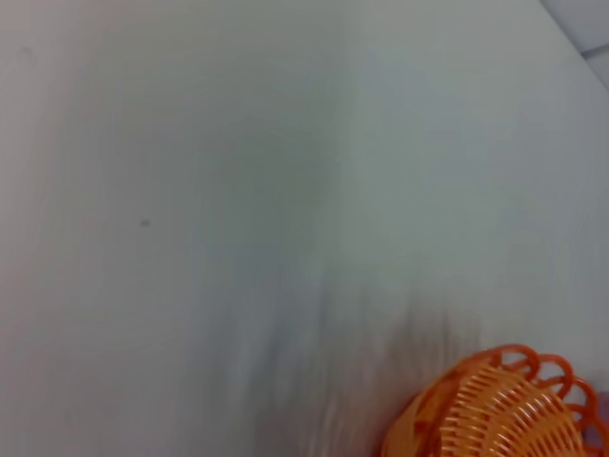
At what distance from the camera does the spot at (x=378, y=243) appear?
26.0 centimetres.
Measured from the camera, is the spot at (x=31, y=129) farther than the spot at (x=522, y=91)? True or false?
False.
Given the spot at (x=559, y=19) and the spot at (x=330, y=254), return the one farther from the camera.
The spot at (x=559, y=19).
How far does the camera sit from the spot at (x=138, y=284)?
17.7 centimetres.
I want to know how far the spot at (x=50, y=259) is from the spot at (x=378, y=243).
14.4 centimetres.
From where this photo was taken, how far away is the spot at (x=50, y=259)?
16.1 centimetres.
